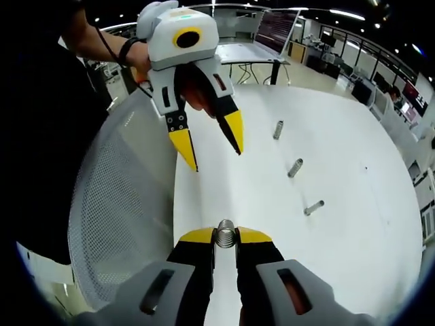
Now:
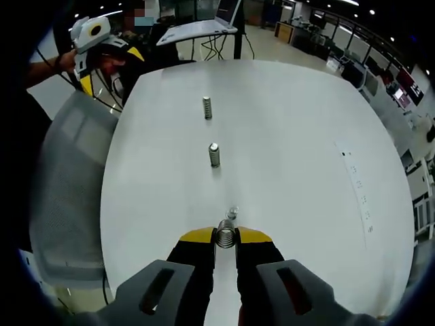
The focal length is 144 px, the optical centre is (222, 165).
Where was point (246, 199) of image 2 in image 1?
[312, 200]
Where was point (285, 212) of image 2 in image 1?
[335, 209]
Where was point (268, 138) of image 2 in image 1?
[318, 157]
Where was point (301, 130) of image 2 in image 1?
[336, 150]
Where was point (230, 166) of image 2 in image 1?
[298, 177]
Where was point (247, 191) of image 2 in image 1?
[312, 195]
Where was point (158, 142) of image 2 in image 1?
[235, 154]
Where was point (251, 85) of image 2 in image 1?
[296, 112]
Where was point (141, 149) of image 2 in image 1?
[219, 159]
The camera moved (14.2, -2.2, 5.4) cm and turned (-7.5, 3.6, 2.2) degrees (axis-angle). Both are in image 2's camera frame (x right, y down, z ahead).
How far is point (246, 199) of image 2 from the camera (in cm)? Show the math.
Same point in image 1: (312, 200)
Lens distortion: too large to triangulate
Estimated depth ≈ 22.9 cm
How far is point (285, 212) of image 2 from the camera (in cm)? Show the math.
Same point in image 1: (335, 209)
Lens distortion: too large to triangulate
Estimated depth ≈ 21.8 cm
